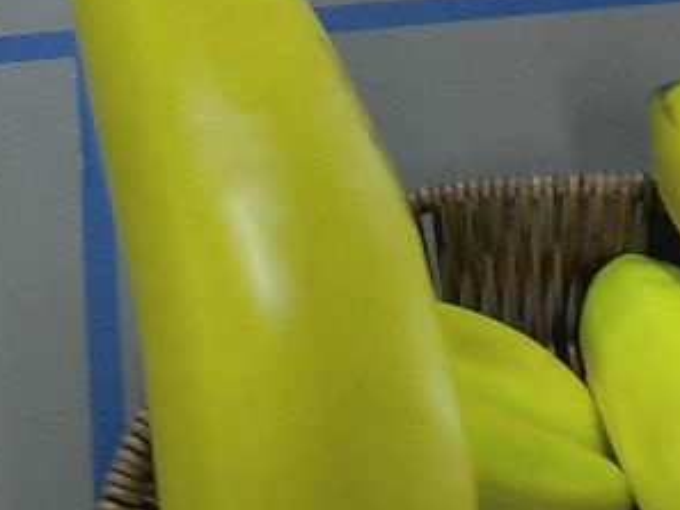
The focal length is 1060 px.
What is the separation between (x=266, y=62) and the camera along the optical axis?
13.5 cm

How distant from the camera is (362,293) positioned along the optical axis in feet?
0.401

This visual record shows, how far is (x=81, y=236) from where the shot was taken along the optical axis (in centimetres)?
34.3

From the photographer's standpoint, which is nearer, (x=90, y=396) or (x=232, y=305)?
(x=232, y=305)

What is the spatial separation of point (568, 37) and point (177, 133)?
0.276 m

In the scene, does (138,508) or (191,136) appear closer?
(191,136)

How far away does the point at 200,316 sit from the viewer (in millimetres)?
121

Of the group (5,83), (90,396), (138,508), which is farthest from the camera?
(5,83)

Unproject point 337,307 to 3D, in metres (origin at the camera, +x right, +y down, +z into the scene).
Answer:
(0.000, 0.006, 0.120)

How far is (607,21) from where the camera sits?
38.2 centimetres

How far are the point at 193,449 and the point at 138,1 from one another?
2.48 inches

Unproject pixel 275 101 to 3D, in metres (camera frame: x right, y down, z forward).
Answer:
(-0.008, -0.019, 0.131)

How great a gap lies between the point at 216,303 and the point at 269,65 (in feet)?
0.110

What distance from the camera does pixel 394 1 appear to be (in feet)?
1.245

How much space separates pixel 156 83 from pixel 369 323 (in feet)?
0.140

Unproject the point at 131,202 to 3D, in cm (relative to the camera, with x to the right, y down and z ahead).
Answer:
(-2.7, -0.7, 13.3)

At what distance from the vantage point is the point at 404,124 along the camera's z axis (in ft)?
1.209

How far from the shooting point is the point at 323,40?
0.485 ft

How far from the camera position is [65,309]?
0.337m

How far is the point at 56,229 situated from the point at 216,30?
222 mm

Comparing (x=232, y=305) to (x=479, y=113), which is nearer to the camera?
(x=232, y=305)

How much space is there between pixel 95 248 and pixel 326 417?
9.41 inches

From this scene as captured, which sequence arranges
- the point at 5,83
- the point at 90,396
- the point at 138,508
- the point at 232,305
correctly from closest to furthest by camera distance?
the point at 232,305 → the point at 138,508 → the point at 90,396 → the point at 5,83
